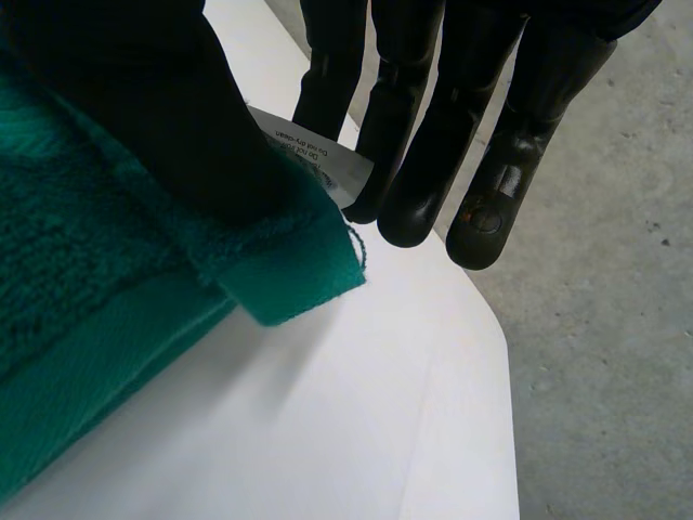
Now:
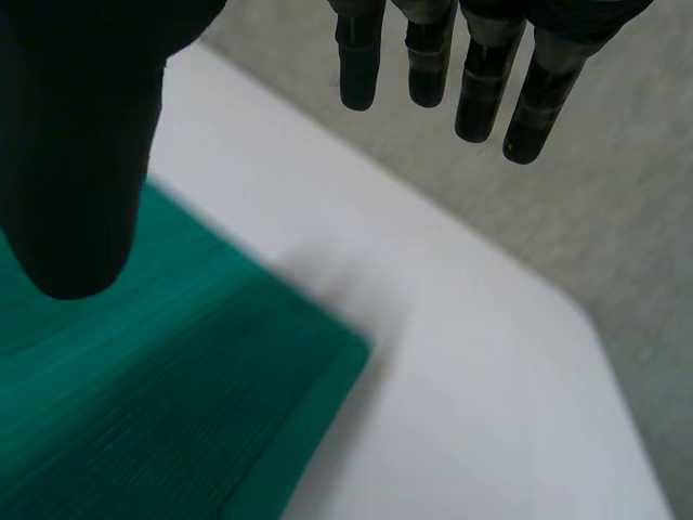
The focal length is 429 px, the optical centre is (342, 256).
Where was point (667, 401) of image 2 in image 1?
[547, 432]
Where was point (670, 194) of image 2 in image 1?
[618, 242]
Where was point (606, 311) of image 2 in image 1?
[524, 336]
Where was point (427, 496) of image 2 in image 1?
[288, 478]
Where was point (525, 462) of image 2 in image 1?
[405, 463]
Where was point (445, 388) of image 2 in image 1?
[346, 367]
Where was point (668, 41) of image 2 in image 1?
[669, 91]
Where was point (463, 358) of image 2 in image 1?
[376, 341]
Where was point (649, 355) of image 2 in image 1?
[546, 387]
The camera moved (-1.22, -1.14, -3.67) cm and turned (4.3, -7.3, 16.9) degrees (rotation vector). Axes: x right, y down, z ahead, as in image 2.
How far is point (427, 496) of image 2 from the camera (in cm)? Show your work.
Same point in image 1: (288, 478)
Lens distortion: small
With the camera's turn undone = (288, 478) rotated by (-4.3, 7.3, -16.9) degrees = (416, 519)
Parallax in y = 519 - 496 = 23 px
Pixels from centre = 519 - 256 = 263 px
Depth = (focal length × move down - pixels from centre × move ahead) / parallax = (429 × (-1.14) - 263 × (-3.67)) / 23 = (-489.06 - (-965.21)) / 23 = 476.15 / 23 = 20.7 cm
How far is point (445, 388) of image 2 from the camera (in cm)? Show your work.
Same point in image 1: (346, 367)
Lens distortion: small
With the camera's turn undone = (346, 367) rotated by (-4.3, 7.3, -16.9) degrees = (439, 389)
Parallax in x = 439 - 445 = -6 px, too small to triangulate
Estimated depth ≈ 28.7 cm
